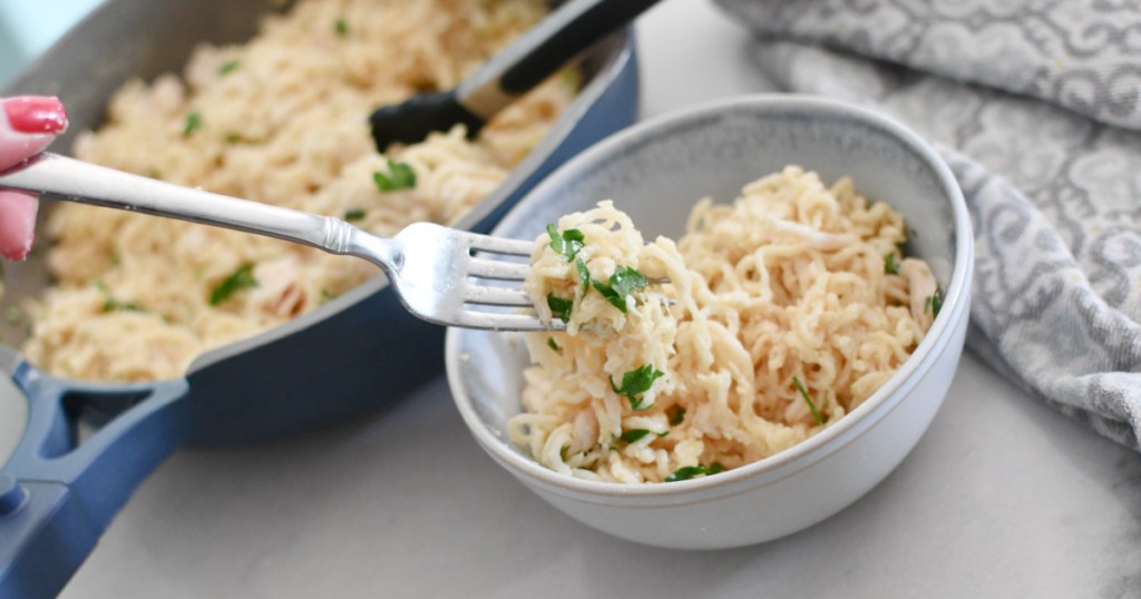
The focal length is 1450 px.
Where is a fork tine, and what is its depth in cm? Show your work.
Location: (506, 322)
Edges: (457, 318), (566, 325)
Apparent size = sqrt((566 - 457)**2 + (325 - 318)**2) = 109 px
Actual size ~ 3.1 cm
Distance from the camera = focal length * actual size / apparent size = 1450 * 3.1 / 109 = 41.2 cm
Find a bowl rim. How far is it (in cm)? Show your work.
Location: (823, 435)
Edges: (495, 454), (956, 185)
Apparent size = sqrt((956 - 495)**2 + (454 - 185)**2) = 534 px
Actual size ~ 14.6 cm
Distance from the camera = focal length * actual size / apparent size = 1450 * 14.6 / 534 = 39.6 cm
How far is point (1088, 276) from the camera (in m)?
0.435
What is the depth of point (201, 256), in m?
0.566
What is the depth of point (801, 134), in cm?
47.1
